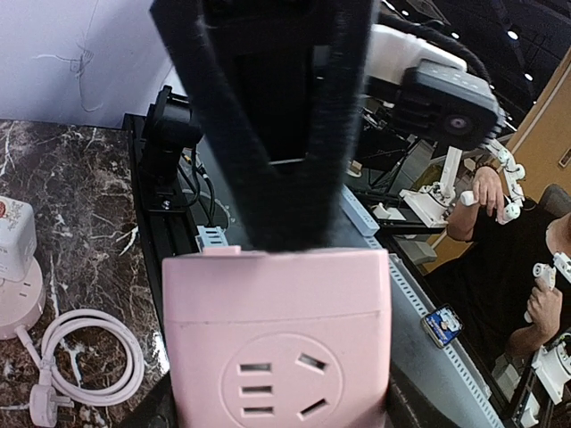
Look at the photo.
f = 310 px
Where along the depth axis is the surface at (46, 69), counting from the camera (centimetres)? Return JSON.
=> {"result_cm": 43.1}
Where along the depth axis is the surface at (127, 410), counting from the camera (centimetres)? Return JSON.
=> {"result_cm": 21.6}
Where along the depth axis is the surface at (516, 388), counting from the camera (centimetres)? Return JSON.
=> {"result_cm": 48.8}
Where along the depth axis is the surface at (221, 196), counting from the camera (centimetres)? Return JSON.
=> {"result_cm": 52.5}
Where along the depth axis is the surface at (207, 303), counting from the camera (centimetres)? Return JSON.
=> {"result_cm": 7.0}
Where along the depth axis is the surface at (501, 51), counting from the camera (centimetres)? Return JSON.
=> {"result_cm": 331.5}
